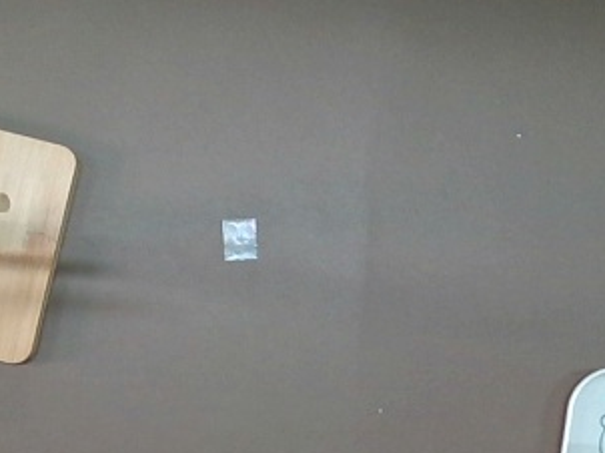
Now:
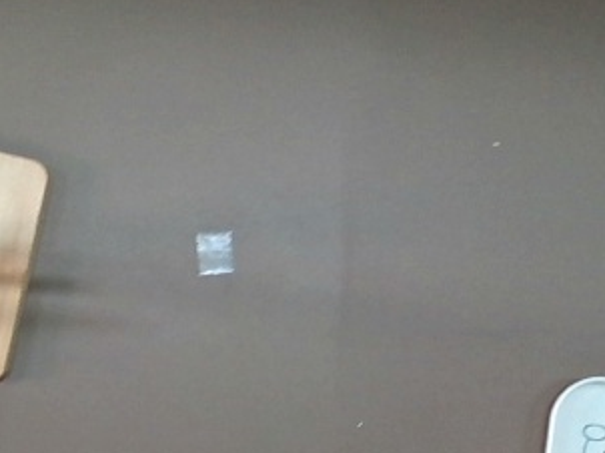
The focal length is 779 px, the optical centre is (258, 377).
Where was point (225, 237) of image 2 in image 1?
[250, 224]
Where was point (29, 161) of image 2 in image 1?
[58, 146]
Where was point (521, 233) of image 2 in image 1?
[542, 224]
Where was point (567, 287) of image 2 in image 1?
[587, 278]
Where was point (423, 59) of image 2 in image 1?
[448, 50]
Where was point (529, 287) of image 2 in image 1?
[549, 277]
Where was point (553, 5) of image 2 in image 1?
out of view
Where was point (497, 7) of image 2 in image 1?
out of view
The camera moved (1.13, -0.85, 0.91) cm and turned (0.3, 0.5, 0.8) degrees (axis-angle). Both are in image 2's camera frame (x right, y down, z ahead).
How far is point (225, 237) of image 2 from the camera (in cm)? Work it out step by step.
Match in image 1: (250, 224)
Lens distortion: small
Corrected for the turn = (250, 224) rotated by (-0.3, -0.5, -0.8) degrees = (241, 228)
Shift in x = 241 - 225 = 16 px
Pixels from centre = 241 - 258 = -17 px
Depth = (focal length * move right - pixels from centre * move ahead) / shift = (779 * 1.13 - (-17) * 0.91) / 16 = (880.27 - (-15.47)) / 16 = 895.74 / 16 = 56.0 cm
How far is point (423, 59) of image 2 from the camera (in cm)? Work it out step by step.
Match in image 1: (448, 50)
Lens distortion: small
Corrected for the turn = (448, 50) rotated by (-0.3, -0.5, -0.8) degrees = (436, 53)
Shift in x = 436 - 423 = 13 px
Pixels from centre = 436 - 258 = 178 px
Depth = (focal length * move right - pixels from centre * move ahead) / shift = (779 * 1.13 - 178 * 0.91) / 13 = (880.27 - 161.98) / 13 = 718.29 / 13 = 55.3 cm
